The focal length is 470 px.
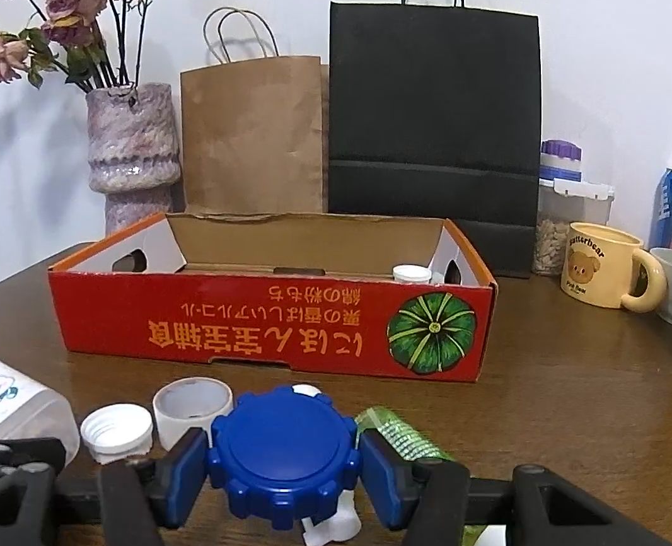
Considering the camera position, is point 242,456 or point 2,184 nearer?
point 242,456

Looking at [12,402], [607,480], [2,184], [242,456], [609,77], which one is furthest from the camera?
[2,184]

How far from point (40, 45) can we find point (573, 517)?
0.765 meters

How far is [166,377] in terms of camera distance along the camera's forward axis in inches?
12.18

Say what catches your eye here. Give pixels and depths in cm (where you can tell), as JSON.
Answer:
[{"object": "yellow mug", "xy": [605, 273], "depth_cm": 45.9}, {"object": "white screw cap", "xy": [116, 431], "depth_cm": 22.3}, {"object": "green tube", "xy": [400, 434]}, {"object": "blue ridged lid", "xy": [283, 456], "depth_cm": 13.0}]

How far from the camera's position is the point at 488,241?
55.2 centimetres

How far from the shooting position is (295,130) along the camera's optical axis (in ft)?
1.941

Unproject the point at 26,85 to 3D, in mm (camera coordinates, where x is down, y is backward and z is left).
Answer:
(-366, -672, 548)

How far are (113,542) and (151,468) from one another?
4.2 centimetres

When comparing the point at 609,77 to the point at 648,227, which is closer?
the point at 609,77

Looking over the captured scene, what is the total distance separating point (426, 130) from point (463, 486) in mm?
498

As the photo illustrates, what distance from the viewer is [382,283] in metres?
0.295

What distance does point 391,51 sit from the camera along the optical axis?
1.671 feet

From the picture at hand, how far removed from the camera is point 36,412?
0.164 metres

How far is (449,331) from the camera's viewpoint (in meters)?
0.303

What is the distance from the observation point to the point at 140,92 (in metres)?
0.551

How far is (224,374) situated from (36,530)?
0.265 meters

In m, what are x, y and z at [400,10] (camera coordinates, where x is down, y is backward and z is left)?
(-0.315, -0.495, -0.084)
